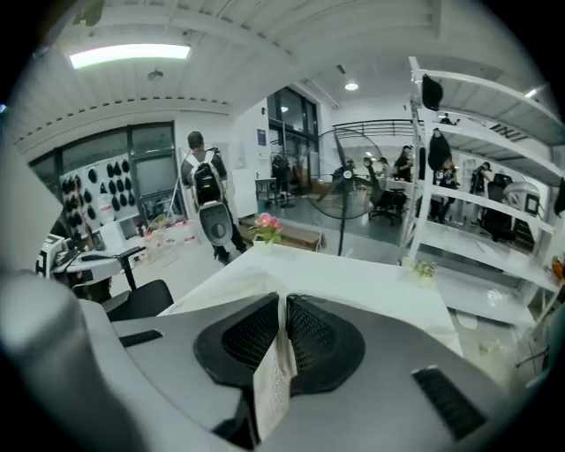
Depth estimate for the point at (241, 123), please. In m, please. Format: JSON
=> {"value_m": 2.665}
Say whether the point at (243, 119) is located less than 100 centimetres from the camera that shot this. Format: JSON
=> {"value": false}
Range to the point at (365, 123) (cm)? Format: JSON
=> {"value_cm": 457.3}
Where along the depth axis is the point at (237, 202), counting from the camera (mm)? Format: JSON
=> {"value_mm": 2680}
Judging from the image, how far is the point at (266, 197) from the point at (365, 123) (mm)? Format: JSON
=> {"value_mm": 5896}
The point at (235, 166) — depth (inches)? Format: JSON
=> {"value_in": 106.9}
